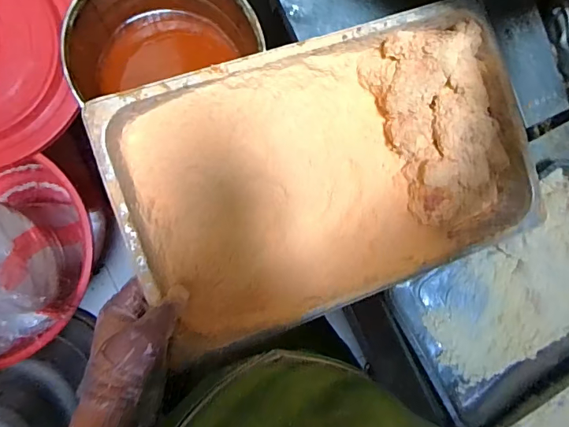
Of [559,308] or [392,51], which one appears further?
[559,308]

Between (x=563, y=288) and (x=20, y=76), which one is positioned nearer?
(x=563, y=288)

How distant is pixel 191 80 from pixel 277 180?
171 millimetres

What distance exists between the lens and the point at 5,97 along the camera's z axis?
37.19 inches

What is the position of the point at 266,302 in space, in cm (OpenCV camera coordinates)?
(-2.4, 12.3, 62.7)

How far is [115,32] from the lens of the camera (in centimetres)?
83.8

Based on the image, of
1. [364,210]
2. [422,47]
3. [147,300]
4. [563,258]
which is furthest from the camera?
[563,258]

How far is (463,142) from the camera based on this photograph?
60.9 centimetres

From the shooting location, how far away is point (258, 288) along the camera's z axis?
62.8 centimetres

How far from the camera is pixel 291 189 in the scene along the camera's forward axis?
0.613 meters

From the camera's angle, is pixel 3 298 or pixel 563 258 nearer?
pixel 563 258

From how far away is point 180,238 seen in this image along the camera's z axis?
599 millimetres

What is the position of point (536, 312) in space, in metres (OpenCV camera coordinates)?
(0.424, 0.165, 0.742)

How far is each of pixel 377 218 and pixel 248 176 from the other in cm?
21.0

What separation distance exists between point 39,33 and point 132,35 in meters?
0.198

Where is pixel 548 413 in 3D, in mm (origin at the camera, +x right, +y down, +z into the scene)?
(384, 289, 651)

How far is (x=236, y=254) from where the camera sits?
0.623 m

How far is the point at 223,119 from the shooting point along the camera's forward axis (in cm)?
55.2

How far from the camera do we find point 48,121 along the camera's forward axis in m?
0.967

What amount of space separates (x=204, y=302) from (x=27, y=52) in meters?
0.704

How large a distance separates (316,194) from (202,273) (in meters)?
0.192

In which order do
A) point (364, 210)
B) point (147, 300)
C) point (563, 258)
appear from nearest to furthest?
point (147, 300) < point (364, 210) < point (563, 258)

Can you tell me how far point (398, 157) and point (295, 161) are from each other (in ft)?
0.553
